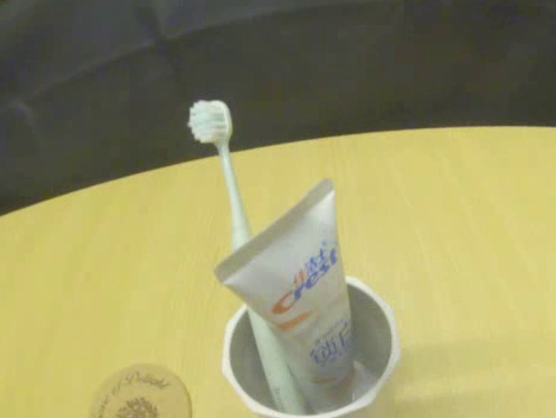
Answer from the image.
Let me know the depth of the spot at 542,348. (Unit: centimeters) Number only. 18.7
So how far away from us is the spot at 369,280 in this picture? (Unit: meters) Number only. 0.265
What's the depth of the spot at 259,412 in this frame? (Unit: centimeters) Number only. 12.0
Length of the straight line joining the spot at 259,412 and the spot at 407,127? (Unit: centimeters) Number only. 49.7
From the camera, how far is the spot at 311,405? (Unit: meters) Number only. 0.151
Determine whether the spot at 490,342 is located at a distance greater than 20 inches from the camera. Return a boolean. false
